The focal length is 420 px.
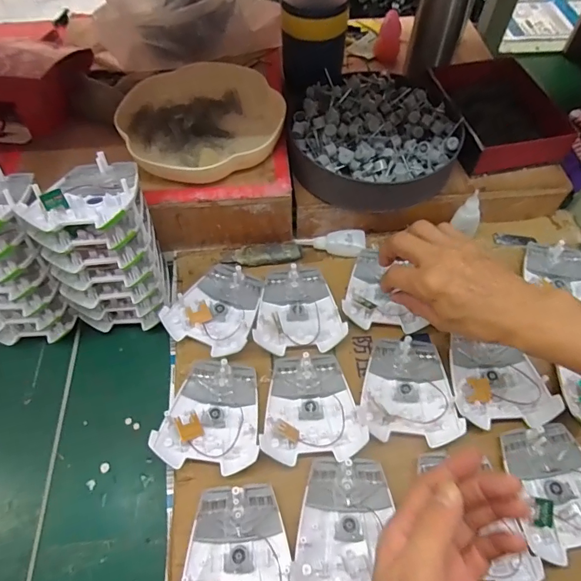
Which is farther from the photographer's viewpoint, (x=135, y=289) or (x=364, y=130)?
(x=364, y=130)

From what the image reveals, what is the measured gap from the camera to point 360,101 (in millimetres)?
547

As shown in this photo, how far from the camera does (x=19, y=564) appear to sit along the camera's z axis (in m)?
0.383

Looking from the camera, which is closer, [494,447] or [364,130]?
[494,447]

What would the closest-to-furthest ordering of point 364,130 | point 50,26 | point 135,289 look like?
point 135,289, point 364,130, point 50,26

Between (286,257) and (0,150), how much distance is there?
0.390 m

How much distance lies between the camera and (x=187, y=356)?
1.572 ft

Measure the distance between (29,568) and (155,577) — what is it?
0.378 ft

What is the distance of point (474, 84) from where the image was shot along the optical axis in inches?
23.47

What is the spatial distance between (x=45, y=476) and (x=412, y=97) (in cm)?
61.4

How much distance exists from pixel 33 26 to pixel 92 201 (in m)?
0.491

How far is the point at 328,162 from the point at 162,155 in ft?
0.660

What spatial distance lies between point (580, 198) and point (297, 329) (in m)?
0.415

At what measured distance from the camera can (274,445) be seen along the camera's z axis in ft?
1.349

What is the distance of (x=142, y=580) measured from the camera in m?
0.377

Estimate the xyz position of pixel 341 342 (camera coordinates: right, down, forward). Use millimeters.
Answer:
(59, 59, 482)

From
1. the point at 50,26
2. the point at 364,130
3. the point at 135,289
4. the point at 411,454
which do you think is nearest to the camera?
the point at 411,454

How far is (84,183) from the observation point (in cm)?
43.2

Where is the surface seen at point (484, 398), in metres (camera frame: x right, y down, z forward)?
(0.199, 0.110, 0.433)

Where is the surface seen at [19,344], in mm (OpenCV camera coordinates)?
(-311, 62, 486)

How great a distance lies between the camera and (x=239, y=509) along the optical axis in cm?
38.9

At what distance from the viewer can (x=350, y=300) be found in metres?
0.490
